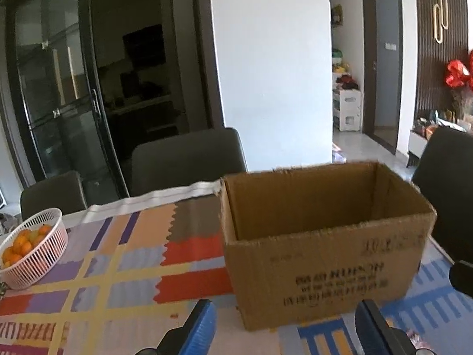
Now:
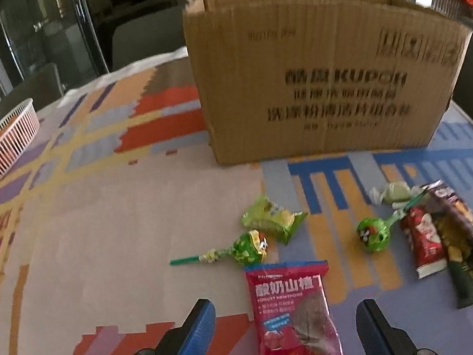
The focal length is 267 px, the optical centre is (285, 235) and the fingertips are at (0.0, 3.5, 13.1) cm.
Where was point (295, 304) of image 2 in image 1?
out of view
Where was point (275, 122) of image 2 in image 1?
[288, 305]
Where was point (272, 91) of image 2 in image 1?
[287, 289]
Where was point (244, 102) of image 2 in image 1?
[267, 297]
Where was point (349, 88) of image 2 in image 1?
[341, 280]
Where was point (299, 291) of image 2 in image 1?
out of view
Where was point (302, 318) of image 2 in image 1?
out of view
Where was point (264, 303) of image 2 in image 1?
out of view
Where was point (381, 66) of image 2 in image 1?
[364, 262]
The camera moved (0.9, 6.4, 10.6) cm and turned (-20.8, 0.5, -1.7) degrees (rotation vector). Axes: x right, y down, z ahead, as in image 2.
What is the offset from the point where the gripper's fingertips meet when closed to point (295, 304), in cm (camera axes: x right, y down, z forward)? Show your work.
Match in image 1: out of view, so can't triangulate
Depth ≈ 16.2 cm
Right of the camera = (x - centre x) × depth / focal length = (295 - 285) × 16.2 / 267 = 0.6 cm
Down from the camera = (y - centre y) × depth / focal length = (304 - 235) × 16.2 / 267 = 4.2 cm
Offset = (right, down, depth) - fingertips = (0.6, 4.2, 16.2) - (0.0, 3.5, 13.1) = (0.6, 0.7, 3.1) cm
Is that point where the fingertips would close? no
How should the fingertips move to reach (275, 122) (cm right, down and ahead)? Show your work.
Match in image 1: (288, 305)
Lens distortion: too large to triangulate
Depth ≈ 21.0 cm
Right of the camera ≈ -0.9 cm
Down from the camera ≈ -9.5 cm
Offset = (right, down, depth) - fingertips = (-0.9, -9.5, 21.0) - (0.0, 3.5, 13.1) = (-0.9, -13.0, 7.9) cm
Is that point where the fingertips would close? no
